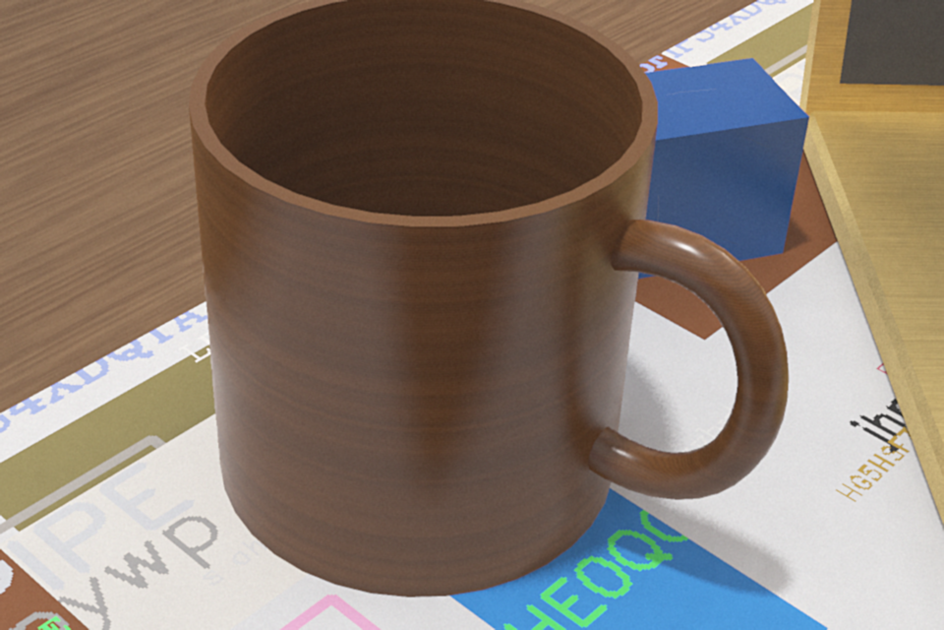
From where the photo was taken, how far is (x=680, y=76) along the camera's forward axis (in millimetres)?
413

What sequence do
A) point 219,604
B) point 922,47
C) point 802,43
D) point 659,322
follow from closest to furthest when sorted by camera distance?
1. point 219,604
2. point 659,322
3. point 922,47
4. point 802,43

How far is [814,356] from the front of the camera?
391 millimetres

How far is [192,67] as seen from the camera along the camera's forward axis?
6.673ft

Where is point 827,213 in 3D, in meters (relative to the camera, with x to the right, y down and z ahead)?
(0.102, -0.029, 0.442)

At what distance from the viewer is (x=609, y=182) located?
27.8 centimetres

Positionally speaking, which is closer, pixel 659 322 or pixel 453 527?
pixel 453 527

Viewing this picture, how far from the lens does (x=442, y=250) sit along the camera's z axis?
0.268 m

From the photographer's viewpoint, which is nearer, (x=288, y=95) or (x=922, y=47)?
(x=288, y=95)

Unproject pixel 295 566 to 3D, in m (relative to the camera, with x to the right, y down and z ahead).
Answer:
(-0.037, 0.053, 0.328)

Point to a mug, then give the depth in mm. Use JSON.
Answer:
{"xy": [443, 332], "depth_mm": 280}

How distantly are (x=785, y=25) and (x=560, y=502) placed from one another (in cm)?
26.7

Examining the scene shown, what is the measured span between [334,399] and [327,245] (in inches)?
1.40

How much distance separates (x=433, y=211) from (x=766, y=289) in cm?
10.0

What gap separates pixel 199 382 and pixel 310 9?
0.099 meters

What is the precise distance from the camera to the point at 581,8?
7.247 ft

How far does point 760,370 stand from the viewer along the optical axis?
287 mm

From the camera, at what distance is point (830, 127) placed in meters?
0.456
